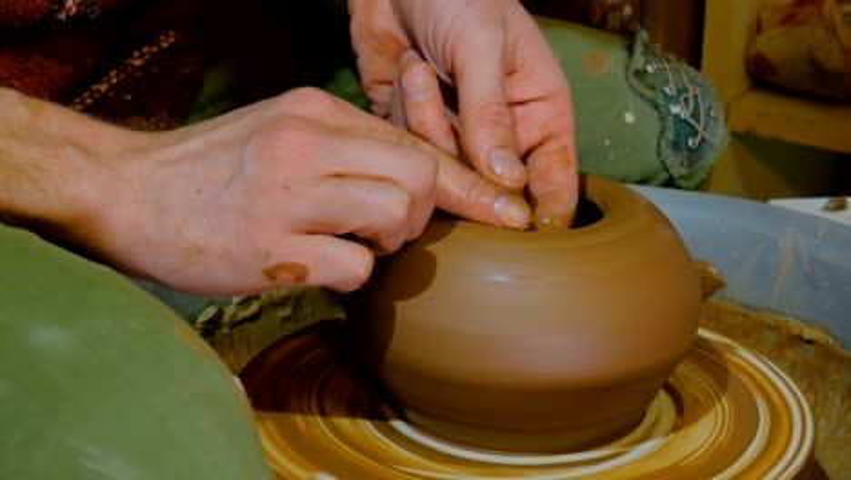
the decorative ceramic object tip-to-tip length: 145 millimeters.
